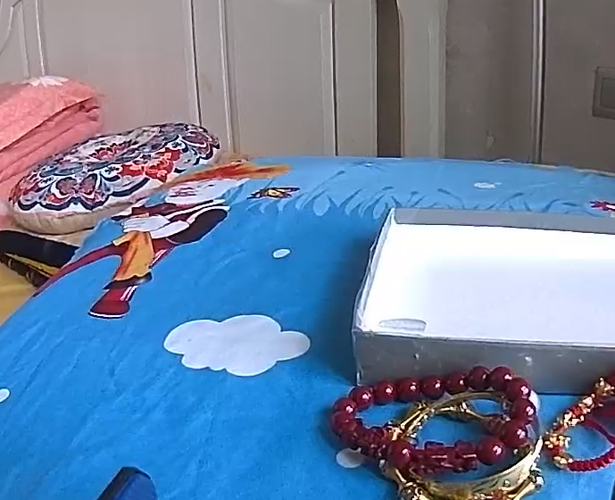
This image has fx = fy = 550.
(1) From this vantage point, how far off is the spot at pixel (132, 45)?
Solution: about 117.5 centimeters
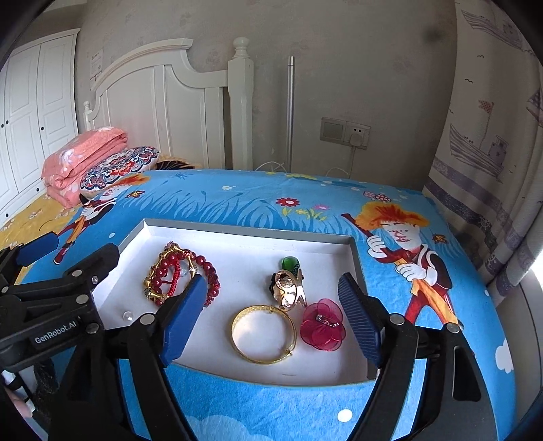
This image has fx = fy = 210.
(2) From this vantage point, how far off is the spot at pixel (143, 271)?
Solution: about 22.2 centimeters
